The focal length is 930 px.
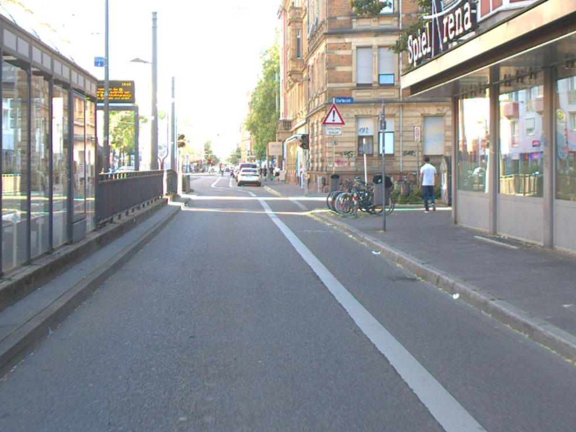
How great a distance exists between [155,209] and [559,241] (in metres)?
14.0

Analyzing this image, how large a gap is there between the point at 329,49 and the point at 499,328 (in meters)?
42.8

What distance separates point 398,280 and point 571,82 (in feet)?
21.8

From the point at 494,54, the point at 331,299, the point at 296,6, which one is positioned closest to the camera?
the point at 331,299

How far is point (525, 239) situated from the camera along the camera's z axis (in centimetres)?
1747

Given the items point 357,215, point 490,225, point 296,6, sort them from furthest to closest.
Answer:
point 296,6 > point 357,215 > point 490,225

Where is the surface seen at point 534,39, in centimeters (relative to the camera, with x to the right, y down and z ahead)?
(362, -247, 1364)

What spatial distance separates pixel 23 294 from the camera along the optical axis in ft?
31.5

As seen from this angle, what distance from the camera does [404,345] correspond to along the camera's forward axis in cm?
846

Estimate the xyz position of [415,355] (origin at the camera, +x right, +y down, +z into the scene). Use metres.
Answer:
(1.09, 1.13, 8.03)

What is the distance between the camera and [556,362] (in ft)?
25.7

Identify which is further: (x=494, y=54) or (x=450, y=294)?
(x=494, y=54)

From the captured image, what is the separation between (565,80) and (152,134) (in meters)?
19.1

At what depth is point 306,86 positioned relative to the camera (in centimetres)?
6528

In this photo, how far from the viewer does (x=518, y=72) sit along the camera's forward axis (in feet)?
56.1

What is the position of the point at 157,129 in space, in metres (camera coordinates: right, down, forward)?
(-5.34, -3.36, 37.68)

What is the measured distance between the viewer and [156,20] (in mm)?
32134

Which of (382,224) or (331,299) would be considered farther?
(382,224)

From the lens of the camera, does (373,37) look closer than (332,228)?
No

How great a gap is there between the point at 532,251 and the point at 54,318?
9440mm

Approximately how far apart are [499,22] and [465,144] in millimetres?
5364

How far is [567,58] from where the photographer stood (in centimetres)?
1502

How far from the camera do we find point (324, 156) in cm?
5452
